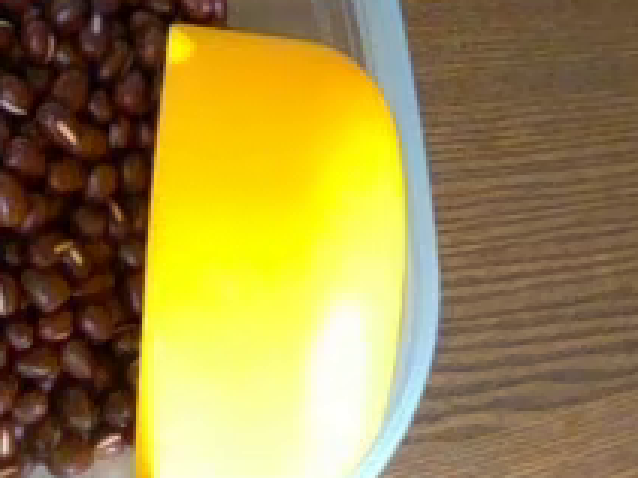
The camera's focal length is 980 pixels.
Need depth of the point at (4, 180) from the camera. I need it in inches. Approx. 5.7 in.
Which has the larger distance to the camera, the point at (116, 373) or the point at (594, 143)? The point at (594, 143).
In the actual world, the point at (594, 143) is how far from the point at (563, 10) (inches)? Approx. 1.5 in.
How far is the point at (606, 58) to the point at (77, 4) (inches)? Approx. 7.3 in.
the point at (606, 58) further from lens than the point at (77, 4)
(Y/N) Y.
distance camera the point at (563, 10)
I need it in inches. Approx. 11.3 in.
